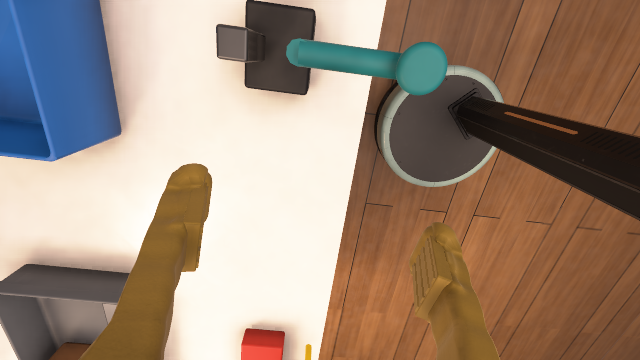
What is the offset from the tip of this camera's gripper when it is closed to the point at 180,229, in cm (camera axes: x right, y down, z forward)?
(-4.4, -0.3, -4.7)

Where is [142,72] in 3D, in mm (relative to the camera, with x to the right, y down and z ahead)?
(-159, -96, 246)

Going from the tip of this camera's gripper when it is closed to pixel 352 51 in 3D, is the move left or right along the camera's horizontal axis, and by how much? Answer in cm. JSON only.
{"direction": "right", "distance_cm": 1.9}

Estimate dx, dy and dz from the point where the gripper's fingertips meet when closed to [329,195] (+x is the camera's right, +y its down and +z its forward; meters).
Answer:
(0.011, -0.002, 0.161)

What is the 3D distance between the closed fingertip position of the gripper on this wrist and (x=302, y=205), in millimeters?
168

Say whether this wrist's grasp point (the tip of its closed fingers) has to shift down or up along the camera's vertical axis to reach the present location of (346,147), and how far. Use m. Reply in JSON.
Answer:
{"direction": "up", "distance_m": 0.051}

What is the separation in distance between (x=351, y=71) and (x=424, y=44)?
0.039 meters

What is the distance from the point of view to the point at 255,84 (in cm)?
21.4

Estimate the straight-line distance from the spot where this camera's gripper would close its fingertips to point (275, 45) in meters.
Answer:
0.140

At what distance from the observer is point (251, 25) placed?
0.198 meters

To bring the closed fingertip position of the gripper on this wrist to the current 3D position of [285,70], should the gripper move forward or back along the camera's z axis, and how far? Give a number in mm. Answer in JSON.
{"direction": "forward", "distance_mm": 75}

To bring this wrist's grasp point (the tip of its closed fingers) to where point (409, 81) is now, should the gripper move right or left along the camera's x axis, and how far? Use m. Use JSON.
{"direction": "right", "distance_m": 0.047}

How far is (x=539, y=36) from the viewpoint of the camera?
0.998 meters

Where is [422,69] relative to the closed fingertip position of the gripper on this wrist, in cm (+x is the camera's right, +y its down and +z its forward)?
(5.3, -7.5, 0.5)

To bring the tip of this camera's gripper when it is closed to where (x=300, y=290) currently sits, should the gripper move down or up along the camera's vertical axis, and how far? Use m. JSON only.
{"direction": "down", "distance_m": 0.122}

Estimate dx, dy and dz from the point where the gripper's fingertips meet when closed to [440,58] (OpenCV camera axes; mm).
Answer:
(62, -80, 3)

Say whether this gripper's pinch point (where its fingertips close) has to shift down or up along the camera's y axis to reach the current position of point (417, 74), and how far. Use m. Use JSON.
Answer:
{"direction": "up", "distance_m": 0.073}

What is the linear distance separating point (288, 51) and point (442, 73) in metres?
0.082

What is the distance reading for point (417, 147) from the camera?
3.147 ft
